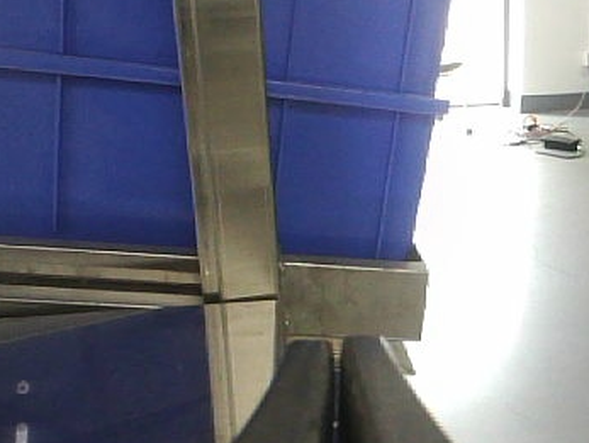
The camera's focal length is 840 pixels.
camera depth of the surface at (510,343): 2.562 m
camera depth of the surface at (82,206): 0.750 m
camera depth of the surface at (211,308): 0.671 m
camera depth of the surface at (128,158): 0.735 m
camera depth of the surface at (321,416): 0.095 m
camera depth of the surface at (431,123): 0.742 m
